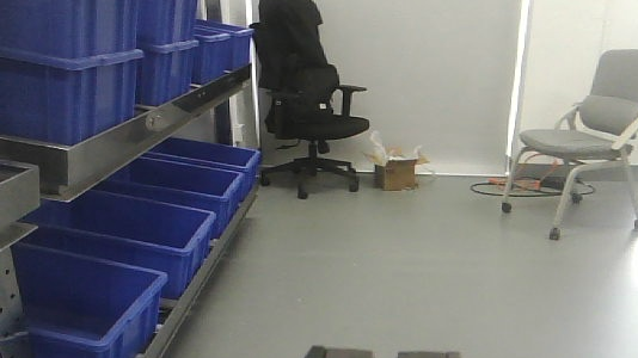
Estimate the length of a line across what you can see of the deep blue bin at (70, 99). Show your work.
True span ≈ 16.0 cm
Edge pixels: (70, 145), (71, 59)
Span in pixels = √((71 - 70)² + (145 - 59)²) = 86 px
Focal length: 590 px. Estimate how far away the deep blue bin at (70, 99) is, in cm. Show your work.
Depth = focal length · true span / span in pixels = 590 · 16.0 / 86 = 109.8 cm
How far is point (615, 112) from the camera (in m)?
3.01
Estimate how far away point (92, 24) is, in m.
1.14
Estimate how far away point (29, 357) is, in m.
1.17
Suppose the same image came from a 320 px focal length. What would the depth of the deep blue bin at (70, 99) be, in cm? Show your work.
Depth = focal length · true span / span in pixels = 320 · 16.0 / 86 = 59.5 cm
